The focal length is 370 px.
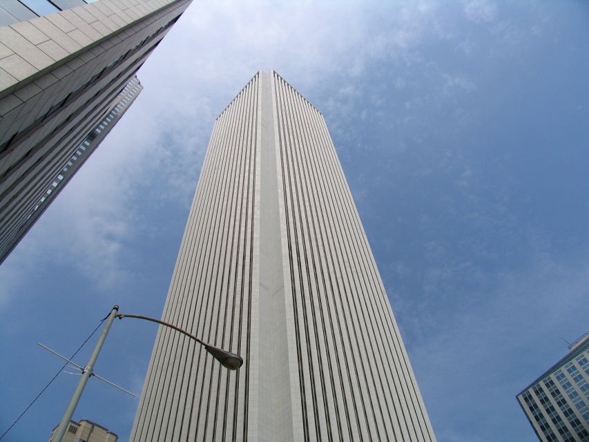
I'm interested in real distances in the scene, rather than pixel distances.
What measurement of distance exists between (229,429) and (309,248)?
28.3 meters

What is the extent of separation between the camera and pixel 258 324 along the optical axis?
4516cm

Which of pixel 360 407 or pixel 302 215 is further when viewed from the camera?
pixel 302 215

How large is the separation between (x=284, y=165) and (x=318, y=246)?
1919 centimetres

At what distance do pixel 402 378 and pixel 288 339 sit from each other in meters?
20.8

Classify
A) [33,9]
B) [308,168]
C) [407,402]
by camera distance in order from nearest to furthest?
1. [33,9]
2. [407,402]
3. [308,168]

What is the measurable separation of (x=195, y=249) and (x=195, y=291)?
11.4m

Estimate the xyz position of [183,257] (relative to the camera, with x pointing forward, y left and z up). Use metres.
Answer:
(72.31, 21.47, -7.00)

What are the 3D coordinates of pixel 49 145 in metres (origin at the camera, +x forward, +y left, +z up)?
(24.89, 16.30, 5.03)

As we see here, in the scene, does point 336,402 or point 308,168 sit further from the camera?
point 308,168

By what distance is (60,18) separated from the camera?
51.2ft

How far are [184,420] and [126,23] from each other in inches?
1544

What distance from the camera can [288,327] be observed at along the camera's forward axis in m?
45.2

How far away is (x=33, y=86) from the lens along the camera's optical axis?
531 inches

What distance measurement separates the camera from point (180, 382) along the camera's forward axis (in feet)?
155

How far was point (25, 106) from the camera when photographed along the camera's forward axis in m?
13.3

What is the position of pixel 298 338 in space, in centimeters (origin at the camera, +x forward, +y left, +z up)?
(4538, -50, -1418)

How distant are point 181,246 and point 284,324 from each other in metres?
37.7

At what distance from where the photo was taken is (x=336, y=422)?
39.3 meters

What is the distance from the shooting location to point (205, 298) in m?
54.6

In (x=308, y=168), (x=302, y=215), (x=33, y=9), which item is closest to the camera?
(x=33, y=9)

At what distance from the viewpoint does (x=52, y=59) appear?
13945 millimetres
